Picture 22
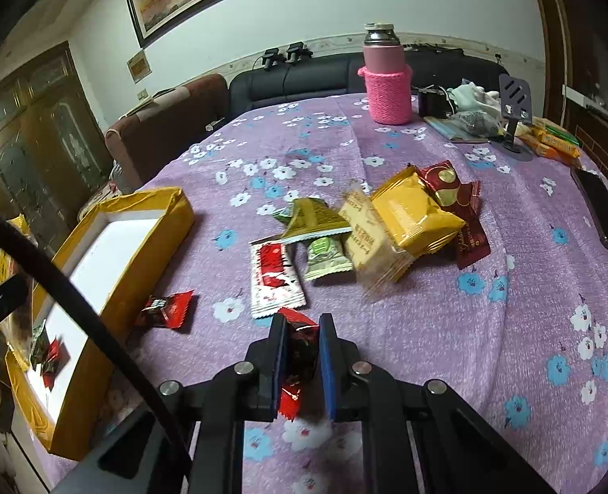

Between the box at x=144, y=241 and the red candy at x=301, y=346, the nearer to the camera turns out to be the red candy.
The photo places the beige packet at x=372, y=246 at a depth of 15.8 cm.
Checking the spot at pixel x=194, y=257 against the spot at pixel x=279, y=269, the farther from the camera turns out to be the spot at pixel x=194, y=257.
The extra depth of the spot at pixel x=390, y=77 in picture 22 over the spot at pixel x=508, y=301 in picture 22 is 17.1 cm.
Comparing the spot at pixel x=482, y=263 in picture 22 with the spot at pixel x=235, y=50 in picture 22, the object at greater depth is the spot at pixel x=235, y=50 in picture 22.
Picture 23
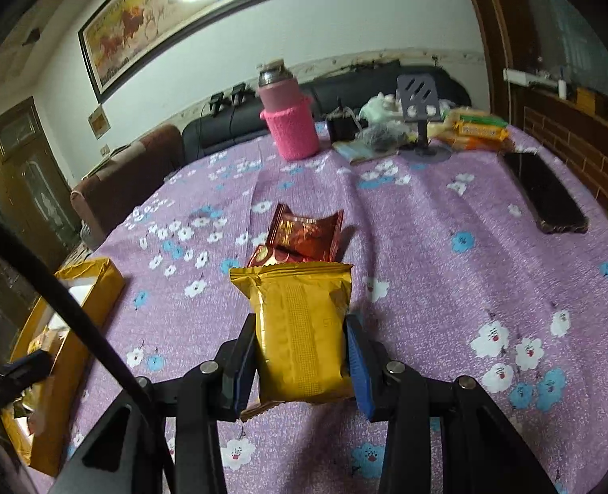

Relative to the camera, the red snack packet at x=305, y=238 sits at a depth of 19.8 cm.
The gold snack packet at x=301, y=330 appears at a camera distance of 10.0 cm.
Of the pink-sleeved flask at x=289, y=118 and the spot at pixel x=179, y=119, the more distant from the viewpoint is the spot at pixel x=179, y=119.
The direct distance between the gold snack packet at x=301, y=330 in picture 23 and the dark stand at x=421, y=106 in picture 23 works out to 33.9 cm.
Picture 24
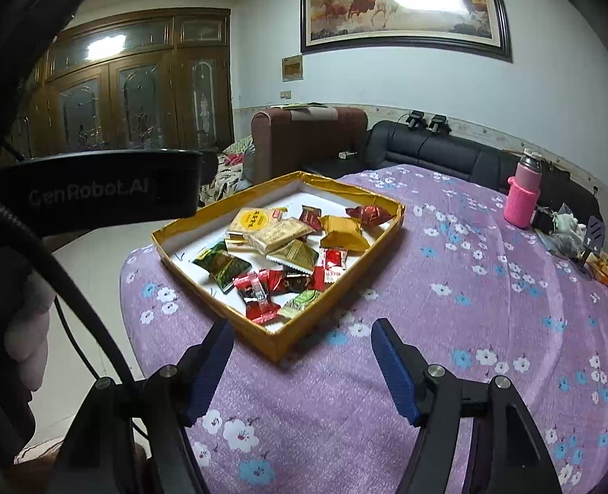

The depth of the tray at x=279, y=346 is 18.0 cm.
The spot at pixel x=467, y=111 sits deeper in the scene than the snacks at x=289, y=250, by 94.7 cm.
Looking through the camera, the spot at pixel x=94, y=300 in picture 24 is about 115.3 cm away.
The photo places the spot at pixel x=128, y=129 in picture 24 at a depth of 201.7 cm.
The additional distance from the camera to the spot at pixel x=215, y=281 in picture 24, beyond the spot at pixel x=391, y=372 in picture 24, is 18.1 cm.
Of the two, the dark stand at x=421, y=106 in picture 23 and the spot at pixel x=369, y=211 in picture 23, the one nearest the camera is the spot at pixel x=369, y=211 in picture 23.
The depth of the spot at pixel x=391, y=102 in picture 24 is 159.7 cm.
